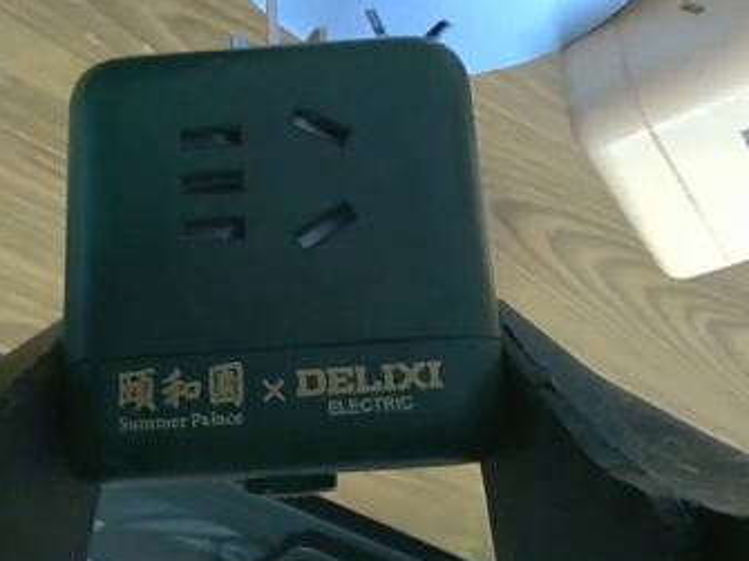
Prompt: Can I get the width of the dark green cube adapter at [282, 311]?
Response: 54 millimetres

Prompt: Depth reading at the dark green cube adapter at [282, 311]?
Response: 110 millimetres

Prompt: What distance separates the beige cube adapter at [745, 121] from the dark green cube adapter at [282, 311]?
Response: 109 millimetres

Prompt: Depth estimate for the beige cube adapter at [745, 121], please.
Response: 170 millimetres

